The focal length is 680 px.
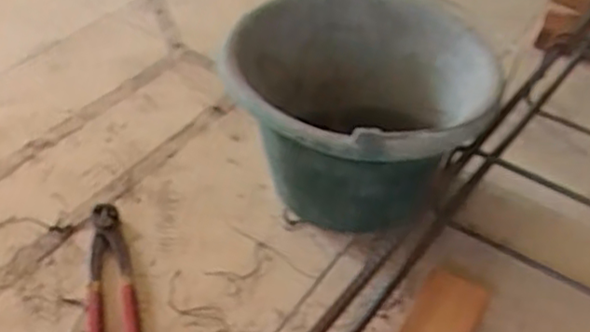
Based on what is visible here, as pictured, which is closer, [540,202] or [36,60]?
[540,202]

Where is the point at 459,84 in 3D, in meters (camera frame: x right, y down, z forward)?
(0.170, -0.085, 0.700)

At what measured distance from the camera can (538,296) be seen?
2.171 feet

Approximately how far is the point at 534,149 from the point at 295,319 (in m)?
0.405

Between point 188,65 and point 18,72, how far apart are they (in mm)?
216

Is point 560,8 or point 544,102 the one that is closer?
point 544,102

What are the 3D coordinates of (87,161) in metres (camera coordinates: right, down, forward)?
(-0.233, -0.004, 0.780)

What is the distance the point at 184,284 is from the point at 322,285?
0.133 meters

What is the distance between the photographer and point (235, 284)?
663 mm

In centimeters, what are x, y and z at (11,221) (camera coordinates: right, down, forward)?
(-28.3, 5.6, 69.5)

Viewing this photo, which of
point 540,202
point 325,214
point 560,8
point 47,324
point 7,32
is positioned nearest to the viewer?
point 47,324

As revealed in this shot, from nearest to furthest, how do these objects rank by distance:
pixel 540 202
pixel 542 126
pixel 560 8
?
pixel 540 202 < pixel 542 126 < pixel 560 8

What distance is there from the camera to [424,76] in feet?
2.379

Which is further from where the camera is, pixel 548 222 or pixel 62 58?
pixel 62 58

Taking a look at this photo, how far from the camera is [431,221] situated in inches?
27.27

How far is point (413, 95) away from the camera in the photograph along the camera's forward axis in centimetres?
76.3

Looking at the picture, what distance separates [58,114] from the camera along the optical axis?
0.844 meters

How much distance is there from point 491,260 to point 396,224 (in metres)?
0.105

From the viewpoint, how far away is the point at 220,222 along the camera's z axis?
72.1 cm

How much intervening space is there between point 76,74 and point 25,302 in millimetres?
392

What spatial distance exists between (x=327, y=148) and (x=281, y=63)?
20.4 centimetres

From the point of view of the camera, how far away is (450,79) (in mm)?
708

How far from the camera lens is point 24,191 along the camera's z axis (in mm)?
735
